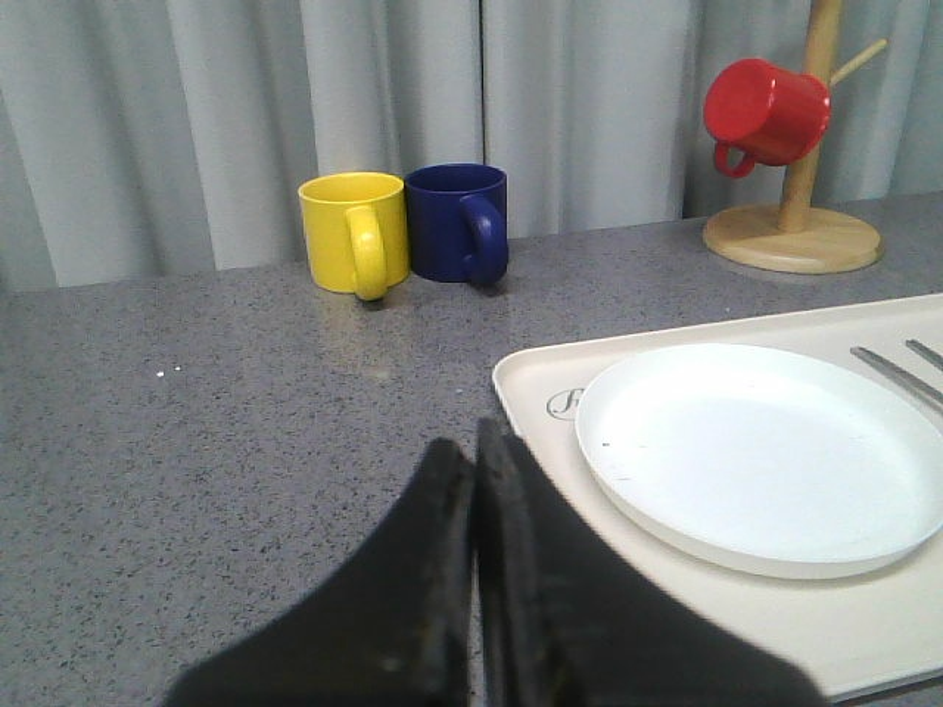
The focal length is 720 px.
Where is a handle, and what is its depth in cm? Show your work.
Pixel: (361, 217)
Endpoints: (362, 206), (373, 299)
Span in the image = sqrt((373 - 362)^2 + (299 - 206)^2) = 94 px
True span: about 7.4 cm
Depth = focal length * true span / span in the image = 720 * 7.4 / 94 = 56.7 cm
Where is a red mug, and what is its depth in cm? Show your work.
Pixel: (768, 111)
Endpoints: (755, 57), (780, 163)
Span in the image = sqrt((780 - 755)^2 + (163 - 57)^2) = 109 px
True span: about 8.6 cm
Depth = focal length * true span / span in the image = 720 * 8.6 / 109 = 56.8 cm
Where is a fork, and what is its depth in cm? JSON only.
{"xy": [905, 379], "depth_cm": 45.3}
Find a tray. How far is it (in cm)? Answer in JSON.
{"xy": [862, 632], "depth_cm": 29.2}
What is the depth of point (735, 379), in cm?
45.3
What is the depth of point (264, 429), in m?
0.44
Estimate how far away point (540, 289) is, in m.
0.60
